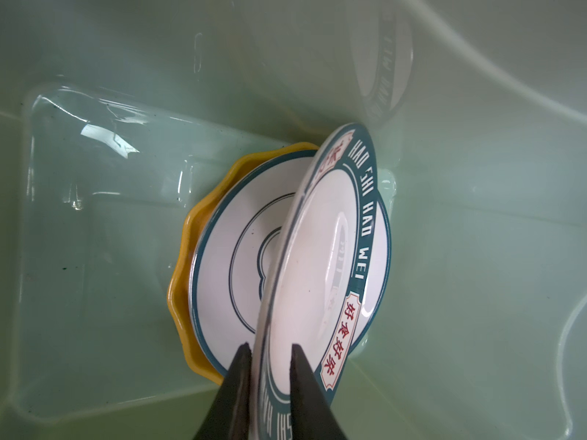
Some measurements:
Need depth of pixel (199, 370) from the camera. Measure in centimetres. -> Depth: 16.6 cm.
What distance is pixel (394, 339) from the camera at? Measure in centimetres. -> 27.4 cm, roughly.
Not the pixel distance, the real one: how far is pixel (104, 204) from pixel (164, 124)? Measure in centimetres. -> About 6.1 cm, straight-line.
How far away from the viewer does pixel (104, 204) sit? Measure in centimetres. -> Pixel (104, 204) sits about 14.5 cm away.
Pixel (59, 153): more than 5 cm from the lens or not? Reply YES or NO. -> YES
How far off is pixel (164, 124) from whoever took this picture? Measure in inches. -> 6.1 in.
